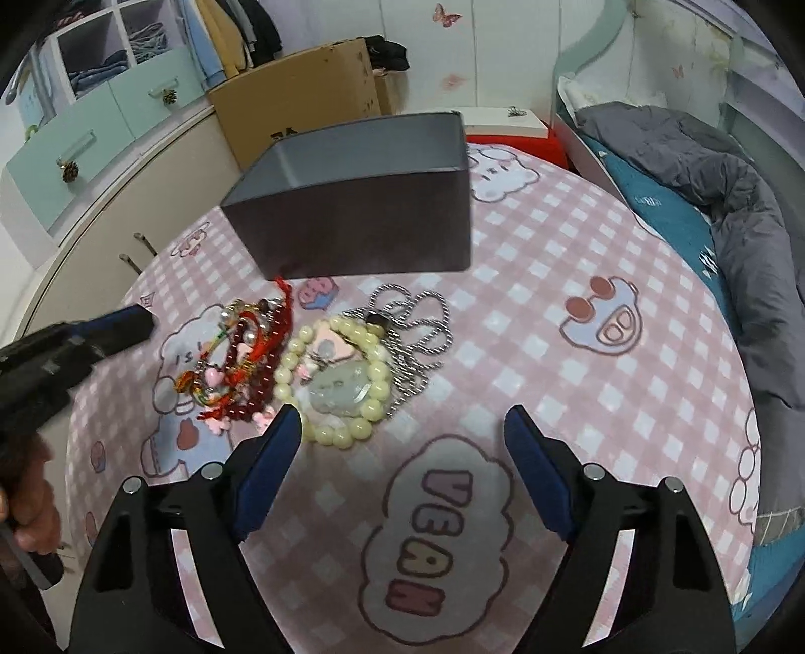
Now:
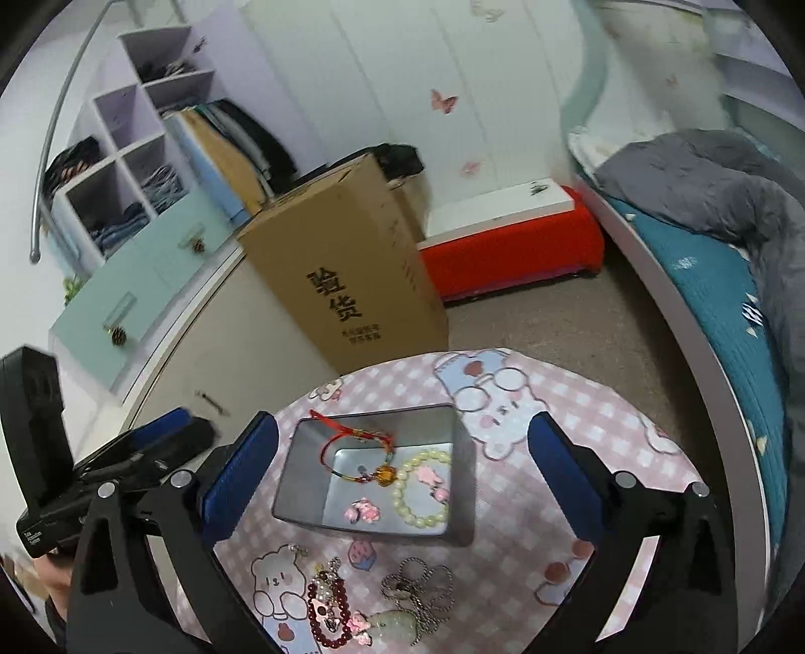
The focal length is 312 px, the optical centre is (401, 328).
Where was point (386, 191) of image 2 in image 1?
[369, 74]
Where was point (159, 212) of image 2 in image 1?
[139, 62]
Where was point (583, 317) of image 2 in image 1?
hidden
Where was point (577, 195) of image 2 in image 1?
[552, 129]
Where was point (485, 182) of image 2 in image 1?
[464, 96]
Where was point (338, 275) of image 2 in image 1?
hidden
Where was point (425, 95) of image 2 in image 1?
[430, 7]
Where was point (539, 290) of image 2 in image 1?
hidden
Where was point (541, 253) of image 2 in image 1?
hidden
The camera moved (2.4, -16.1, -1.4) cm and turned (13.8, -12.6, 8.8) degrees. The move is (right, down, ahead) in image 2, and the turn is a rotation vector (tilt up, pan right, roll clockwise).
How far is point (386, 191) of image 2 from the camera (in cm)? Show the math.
In image 1: (369, 74)
Lens distortion: too large to triangulate
Estimated depth: about 98.9 cm
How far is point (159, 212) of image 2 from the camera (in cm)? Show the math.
In image 1: (139, 62)
Lens distortion: too large to triangulate
Estimated depth: about 73.1 cm
